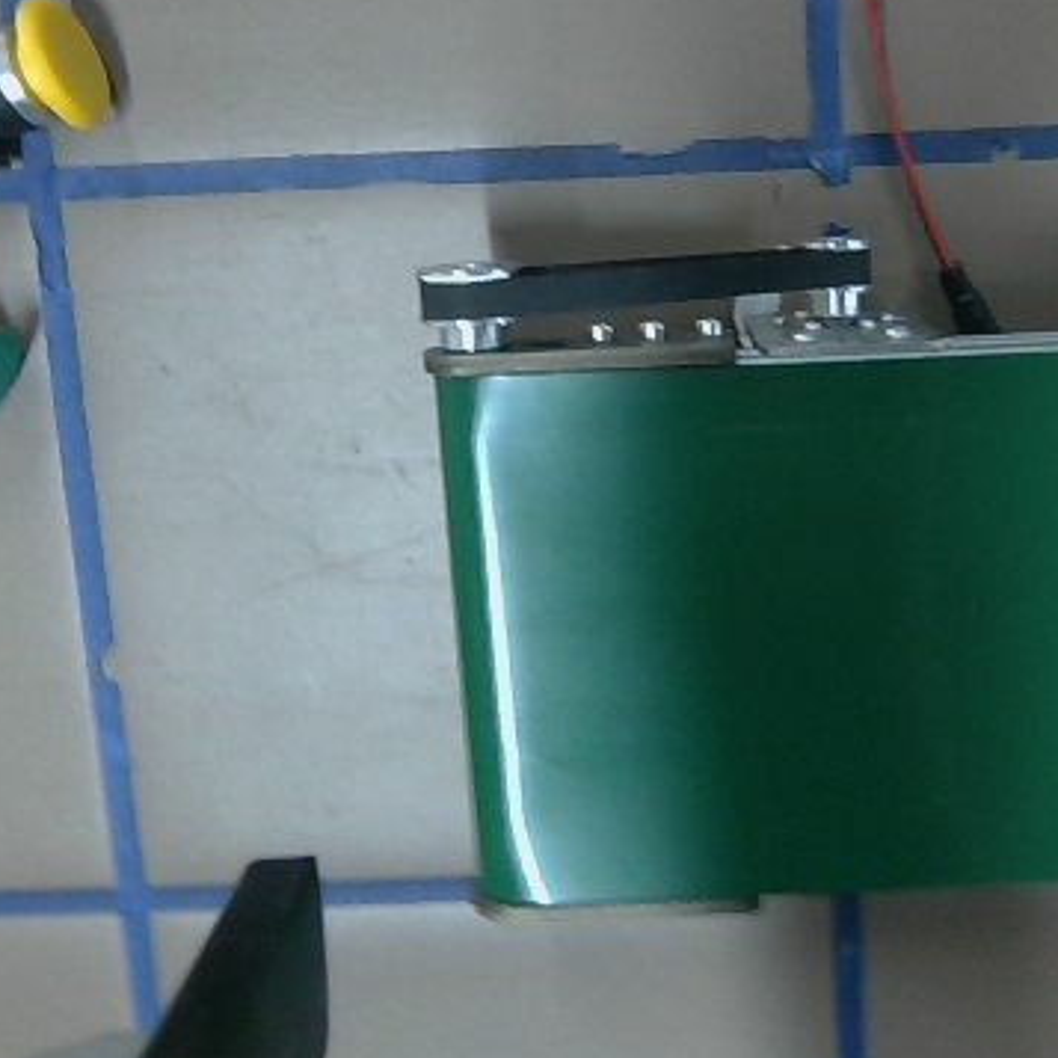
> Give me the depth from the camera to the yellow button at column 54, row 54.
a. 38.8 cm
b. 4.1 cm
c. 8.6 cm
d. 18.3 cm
a
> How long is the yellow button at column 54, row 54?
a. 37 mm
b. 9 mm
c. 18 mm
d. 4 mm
a
